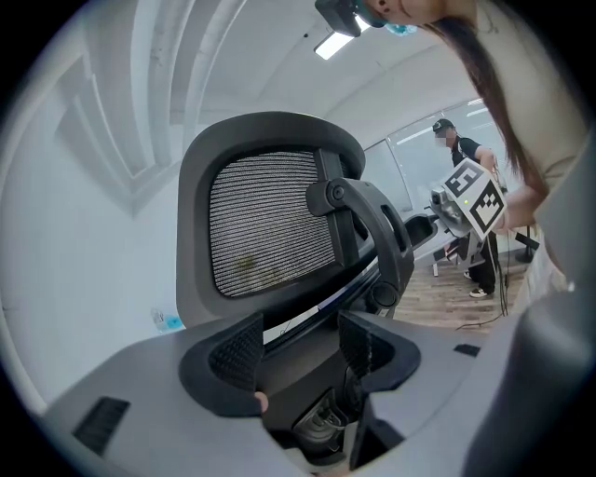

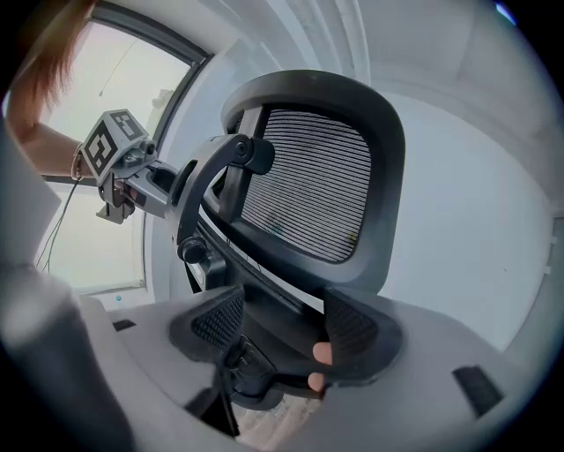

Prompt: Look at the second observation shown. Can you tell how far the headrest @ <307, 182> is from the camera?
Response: Approximately 0.11 m.

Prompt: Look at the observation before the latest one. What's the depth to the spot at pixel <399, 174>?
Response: The spot at pixel <399, 174> sits about 1.93 m away.

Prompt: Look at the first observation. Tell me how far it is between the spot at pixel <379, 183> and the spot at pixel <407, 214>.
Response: Approximately 0.73 m.

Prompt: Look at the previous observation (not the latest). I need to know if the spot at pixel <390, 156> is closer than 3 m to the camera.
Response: Yes.

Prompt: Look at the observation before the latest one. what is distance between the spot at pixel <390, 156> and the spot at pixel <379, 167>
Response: About 0.26 m.

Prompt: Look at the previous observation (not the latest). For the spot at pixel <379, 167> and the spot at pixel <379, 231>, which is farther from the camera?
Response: The spot at pixel <379, 167> is the more distant one.

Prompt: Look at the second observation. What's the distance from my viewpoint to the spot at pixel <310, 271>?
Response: 0.10 m.

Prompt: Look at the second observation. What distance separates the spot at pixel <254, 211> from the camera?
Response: Roughly 0.12 m.

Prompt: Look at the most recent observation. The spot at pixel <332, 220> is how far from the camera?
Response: Close to 0.10 m.

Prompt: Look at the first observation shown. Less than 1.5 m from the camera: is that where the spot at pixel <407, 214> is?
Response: No.

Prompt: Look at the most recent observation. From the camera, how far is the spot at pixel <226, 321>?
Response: It's about 0.07 m away.

